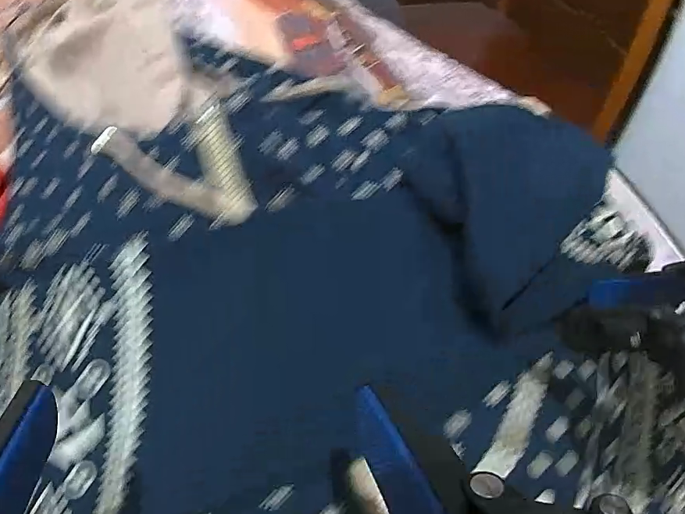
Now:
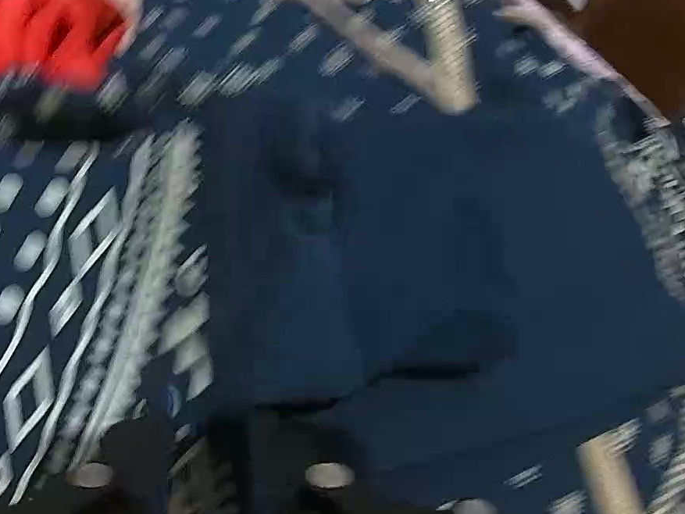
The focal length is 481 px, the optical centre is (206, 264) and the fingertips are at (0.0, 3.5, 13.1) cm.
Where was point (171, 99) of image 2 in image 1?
[17, 266]
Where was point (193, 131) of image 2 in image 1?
[30, 288]
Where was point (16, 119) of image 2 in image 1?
out of view
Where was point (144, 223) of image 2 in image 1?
[7, 356]
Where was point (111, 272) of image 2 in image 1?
out of view
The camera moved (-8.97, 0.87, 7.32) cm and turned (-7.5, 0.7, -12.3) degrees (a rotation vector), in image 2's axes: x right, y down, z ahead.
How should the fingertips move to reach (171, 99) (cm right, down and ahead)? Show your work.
Match in image 1: (17, 266)
Lens distortion: too large to triangulate
Estimated depth ~ 17.8 cm
Right of the camera ~ -1.3 cm
Down from the camera ~ -6.4 cm
From the fingertips = (right, down, depth) - fingertips = (-1.3, -6.4, 17.8) - (0.0, 3.5, 13.1) = (-1.3, -9.9, 4.7) cm
Between the fingers? no
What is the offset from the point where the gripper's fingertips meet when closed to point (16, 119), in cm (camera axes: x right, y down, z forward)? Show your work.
Match in image 1: out of view, so can't triangulate
Estimated depth ~ 16.7 cm
Right of the camera ~ -7.2 cm
Down from the camera ~ -5.5 cm
From the fingertips = (right, down, depth) - fingertips = (-7.2, -5.5, 16.7) - (0.0, 3.5, 13.1) = (-7.2, -9.0, 3.6) cm
Between the fingers? no
